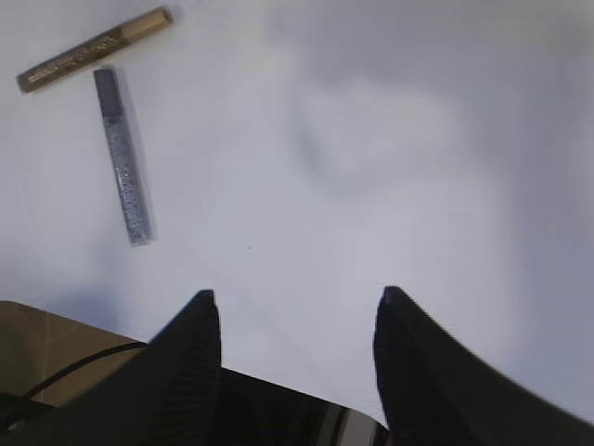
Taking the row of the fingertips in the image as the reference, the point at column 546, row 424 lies below it.
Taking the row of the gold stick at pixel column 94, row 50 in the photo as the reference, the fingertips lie below it.
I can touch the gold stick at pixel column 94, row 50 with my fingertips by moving 13.7 cm to the left, 3.9 cm up and 24.4 cm forward.
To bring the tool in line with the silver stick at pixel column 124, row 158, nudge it left.
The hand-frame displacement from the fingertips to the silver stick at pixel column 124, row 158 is 12.1 cm to the left, 3.4 cm down and 22.5 cm forward.
